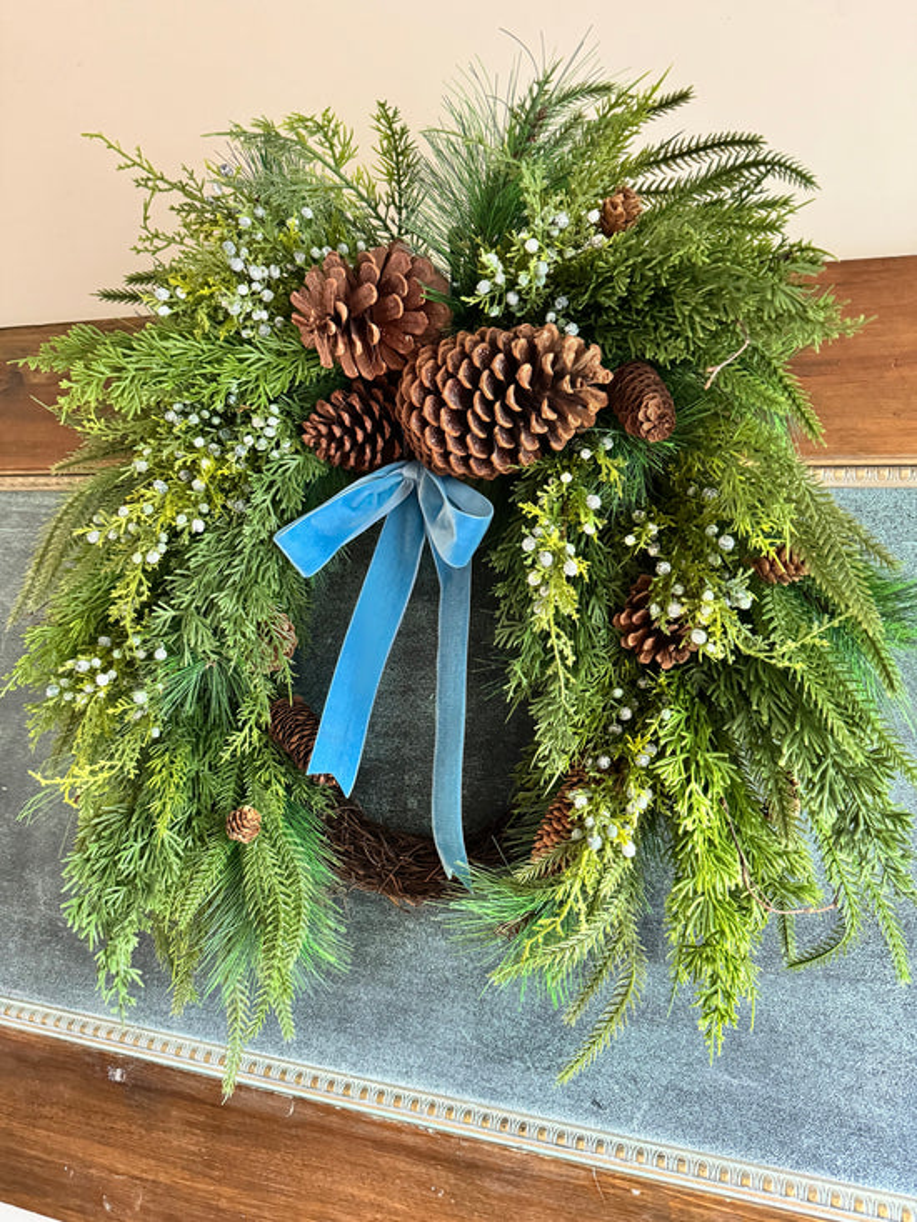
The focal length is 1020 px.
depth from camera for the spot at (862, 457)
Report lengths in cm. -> 73.4 centimetres.
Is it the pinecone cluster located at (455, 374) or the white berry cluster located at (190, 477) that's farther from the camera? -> The white berry cluster.
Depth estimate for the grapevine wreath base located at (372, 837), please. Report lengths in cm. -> 75.7 centimetres.
